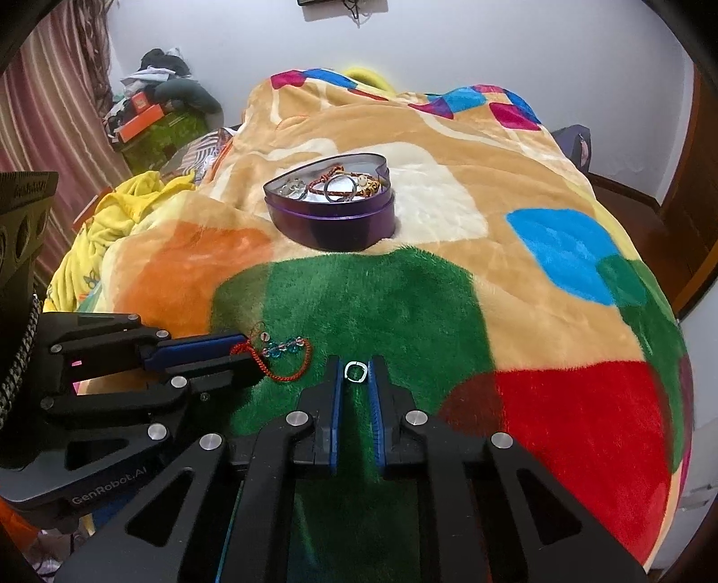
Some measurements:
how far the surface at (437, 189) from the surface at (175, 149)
143.9 cm
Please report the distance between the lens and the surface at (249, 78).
114.6 cm
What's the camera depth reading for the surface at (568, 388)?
8.9 cm
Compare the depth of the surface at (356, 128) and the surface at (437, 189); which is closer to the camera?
The surface at (437, 189)
